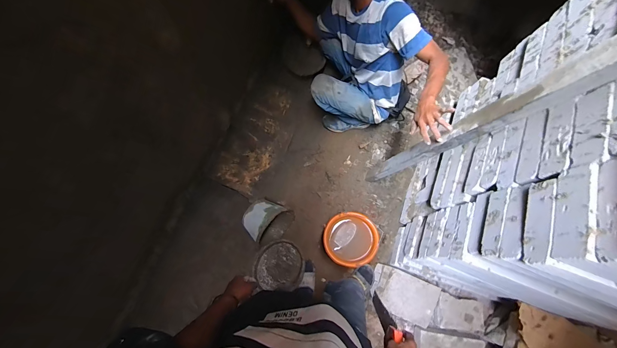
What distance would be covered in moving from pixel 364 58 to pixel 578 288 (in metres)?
1.076

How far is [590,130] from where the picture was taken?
58.2 cm

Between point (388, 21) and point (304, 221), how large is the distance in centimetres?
101.4

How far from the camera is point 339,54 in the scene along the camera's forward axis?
142.1 cm

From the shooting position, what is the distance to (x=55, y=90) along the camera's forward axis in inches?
25.81

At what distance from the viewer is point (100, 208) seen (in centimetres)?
96.3

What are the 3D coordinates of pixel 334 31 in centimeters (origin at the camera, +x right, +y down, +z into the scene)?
(13.3, -71.6, 134.9)

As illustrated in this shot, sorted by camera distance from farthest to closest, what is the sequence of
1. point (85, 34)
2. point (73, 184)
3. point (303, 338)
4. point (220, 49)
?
1. point (220, 49)
2. point (73, 184)
3. point (85, 34)
4. point (303, 338)

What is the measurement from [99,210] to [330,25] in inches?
50.27

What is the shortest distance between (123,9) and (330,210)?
1.189 metres

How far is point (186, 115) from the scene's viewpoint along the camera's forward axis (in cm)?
118.0

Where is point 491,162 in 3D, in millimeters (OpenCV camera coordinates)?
(605, -37, 886)

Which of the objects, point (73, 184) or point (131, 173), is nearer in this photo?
point (73, 184)

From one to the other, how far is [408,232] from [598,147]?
855mm

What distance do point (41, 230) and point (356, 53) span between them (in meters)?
1.346

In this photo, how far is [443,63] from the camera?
3.246 feet

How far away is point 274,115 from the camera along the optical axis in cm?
164.5

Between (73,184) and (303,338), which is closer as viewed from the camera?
(303,338)

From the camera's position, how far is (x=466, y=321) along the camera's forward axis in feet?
4.310

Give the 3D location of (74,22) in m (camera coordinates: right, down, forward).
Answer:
(-0.538, -0.348, 0.615)

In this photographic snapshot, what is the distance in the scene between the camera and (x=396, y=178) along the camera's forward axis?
1507 mm

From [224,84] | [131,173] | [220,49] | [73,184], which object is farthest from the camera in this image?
[224,84]
